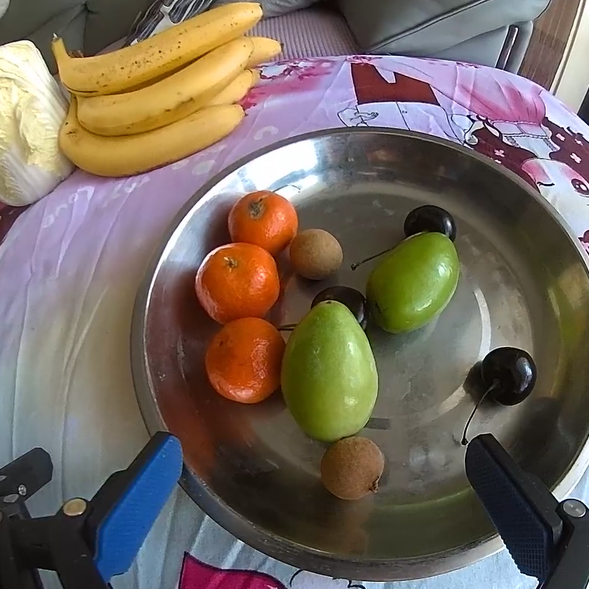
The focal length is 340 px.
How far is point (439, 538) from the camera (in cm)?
10.7
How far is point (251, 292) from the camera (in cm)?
14.6
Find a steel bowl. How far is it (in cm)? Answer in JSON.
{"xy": [529, 290], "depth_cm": 16.6}
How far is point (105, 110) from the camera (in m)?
0.185
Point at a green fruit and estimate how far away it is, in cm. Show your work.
Position in the image: (328, 367)
Edges: (308, 311), (346, 436)
Apparent size = √((346 - 308)² + (436 - 311)²) = 131 px
True size ≈ 4.9 cm
Depth = focal length × true size / apparent size = 340 × 4.9 / 131 = 12.7 cm
